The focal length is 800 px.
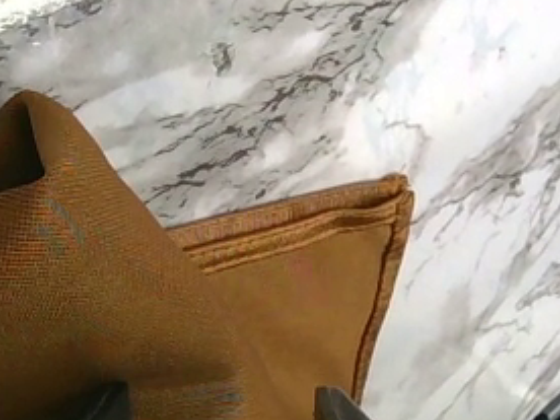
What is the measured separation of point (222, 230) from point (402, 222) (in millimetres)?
70

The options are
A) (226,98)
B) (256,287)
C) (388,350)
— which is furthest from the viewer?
(388,350)

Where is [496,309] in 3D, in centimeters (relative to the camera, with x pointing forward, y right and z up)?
(32.8, 8.9, -4.1)

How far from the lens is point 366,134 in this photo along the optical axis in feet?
0.693

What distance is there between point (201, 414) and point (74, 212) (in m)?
0.056

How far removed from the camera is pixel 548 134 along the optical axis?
0.962 feet

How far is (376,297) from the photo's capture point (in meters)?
0.242

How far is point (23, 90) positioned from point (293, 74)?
0.220 feet

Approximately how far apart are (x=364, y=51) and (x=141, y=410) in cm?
10.1

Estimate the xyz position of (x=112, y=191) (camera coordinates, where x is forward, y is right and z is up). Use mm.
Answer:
(134, -28, 3)

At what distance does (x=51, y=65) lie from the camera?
137 mm

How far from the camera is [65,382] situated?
0.442ft

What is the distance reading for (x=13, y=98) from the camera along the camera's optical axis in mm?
132

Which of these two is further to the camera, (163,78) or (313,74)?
(313,74)

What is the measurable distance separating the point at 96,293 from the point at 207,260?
0.182 feet

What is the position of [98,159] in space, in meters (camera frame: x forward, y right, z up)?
(0.133, -0.030, 0.008)

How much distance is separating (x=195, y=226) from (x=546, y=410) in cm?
34.7

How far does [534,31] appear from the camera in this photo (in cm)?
25.3

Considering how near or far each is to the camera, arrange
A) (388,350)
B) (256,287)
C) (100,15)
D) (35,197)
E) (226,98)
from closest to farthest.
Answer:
(35,197) < (100,15) < (226,98) < (256,287) < (388,350)

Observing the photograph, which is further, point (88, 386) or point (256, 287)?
point (256, 287)

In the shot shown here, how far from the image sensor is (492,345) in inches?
13.54

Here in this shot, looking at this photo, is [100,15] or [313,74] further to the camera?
[313,74]

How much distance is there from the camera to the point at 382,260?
237 millimetres
